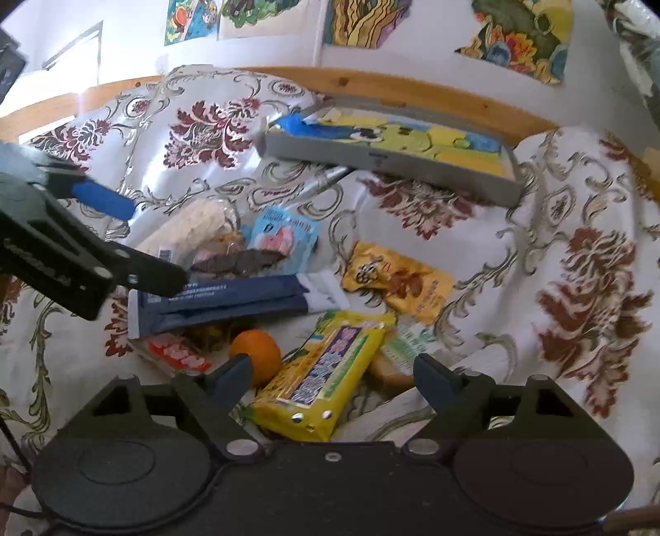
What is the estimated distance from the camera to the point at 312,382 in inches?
6.83

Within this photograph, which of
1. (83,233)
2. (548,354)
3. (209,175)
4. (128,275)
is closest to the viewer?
(83,233)

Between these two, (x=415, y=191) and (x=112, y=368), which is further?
(x=415, y=191)

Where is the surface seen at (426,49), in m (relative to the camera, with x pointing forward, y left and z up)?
(0.488, -0.196, 0.492)

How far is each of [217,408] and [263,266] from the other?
20.9 centimetres

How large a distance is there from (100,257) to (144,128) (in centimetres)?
41.1

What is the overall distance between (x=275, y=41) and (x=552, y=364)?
819mm

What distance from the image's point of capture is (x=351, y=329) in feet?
0.69

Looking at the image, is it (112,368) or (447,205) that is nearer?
(112,368)

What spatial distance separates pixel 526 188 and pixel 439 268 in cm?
18.3

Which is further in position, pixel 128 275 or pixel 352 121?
pixel 352 121

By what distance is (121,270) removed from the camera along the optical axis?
0.357 ft

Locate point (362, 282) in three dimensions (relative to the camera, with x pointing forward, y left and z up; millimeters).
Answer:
(284, -26, 1)

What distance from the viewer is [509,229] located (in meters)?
0.30

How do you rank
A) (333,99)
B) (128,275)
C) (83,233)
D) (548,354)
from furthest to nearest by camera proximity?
(333,99), (548,354), (128,275), (83,233)

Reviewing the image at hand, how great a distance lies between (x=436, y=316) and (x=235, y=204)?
255mm

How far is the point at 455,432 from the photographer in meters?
0.06

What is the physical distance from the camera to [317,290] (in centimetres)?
25.8

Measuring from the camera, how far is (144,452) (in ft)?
0.15

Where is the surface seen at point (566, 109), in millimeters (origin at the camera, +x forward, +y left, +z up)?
(430, -491, 369)

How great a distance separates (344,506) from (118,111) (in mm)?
625

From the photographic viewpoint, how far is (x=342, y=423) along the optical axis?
15.6cm

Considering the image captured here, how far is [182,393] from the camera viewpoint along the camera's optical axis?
0.08 m
